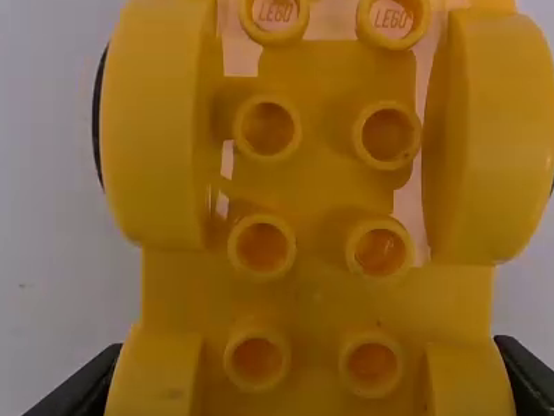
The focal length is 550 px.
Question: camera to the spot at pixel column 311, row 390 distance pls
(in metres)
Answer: 0.081 m

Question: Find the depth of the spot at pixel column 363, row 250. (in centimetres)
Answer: 7.6 cm

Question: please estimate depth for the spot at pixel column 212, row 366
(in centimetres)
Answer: 8.2 cm

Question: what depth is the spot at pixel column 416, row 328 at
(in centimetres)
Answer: 7.9 cm

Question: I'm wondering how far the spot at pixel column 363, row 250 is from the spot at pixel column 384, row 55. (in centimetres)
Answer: 2.7 cm

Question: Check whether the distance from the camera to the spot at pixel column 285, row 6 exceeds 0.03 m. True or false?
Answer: true

